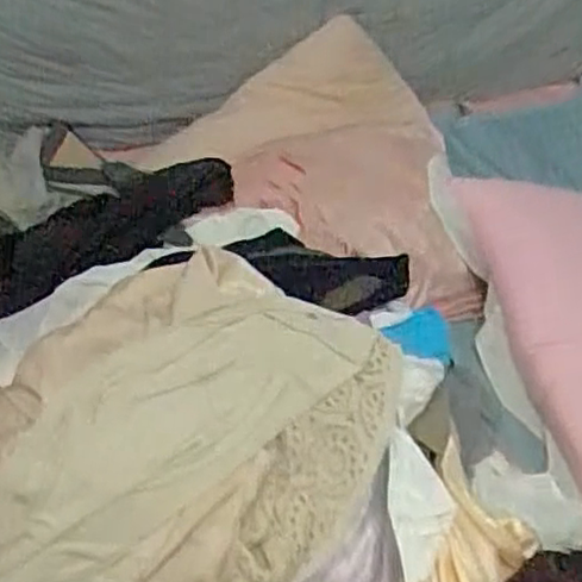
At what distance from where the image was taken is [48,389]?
2.734ft

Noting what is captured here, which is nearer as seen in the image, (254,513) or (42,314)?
(254,513)

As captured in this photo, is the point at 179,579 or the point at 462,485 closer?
the point at 179,579

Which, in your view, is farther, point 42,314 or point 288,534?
point 42,314

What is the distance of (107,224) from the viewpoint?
1253 millimetres

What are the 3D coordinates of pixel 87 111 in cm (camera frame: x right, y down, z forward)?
(-40.6, -35.9, 151.0)

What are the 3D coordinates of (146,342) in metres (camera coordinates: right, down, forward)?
(-0.157, 0.056, 0.844)

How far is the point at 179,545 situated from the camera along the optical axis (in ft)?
2.415

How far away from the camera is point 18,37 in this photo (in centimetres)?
132.1

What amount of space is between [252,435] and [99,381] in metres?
0.168

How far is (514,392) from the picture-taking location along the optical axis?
1.258m

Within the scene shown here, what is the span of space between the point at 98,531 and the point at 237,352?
229 mm

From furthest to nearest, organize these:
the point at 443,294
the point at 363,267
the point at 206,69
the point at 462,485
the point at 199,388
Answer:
the point at 206,69 > the point at 443,294 > the point at 363,267 > the point at 462,485 > the point at 199,388

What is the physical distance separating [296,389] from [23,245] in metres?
0.588

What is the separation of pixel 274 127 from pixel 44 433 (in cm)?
88.2

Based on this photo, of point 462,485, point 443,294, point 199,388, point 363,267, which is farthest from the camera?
point 443,294

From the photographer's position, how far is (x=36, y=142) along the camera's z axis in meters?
1.342

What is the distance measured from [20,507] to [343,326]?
40.0cm

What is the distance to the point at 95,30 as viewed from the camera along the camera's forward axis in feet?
4.638

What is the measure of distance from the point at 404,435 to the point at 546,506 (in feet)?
0.871

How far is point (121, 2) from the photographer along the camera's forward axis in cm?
139.9

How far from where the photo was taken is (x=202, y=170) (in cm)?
126.4

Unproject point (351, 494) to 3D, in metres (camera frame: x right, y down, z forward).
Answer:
(0.058, 0.200, 0.796)
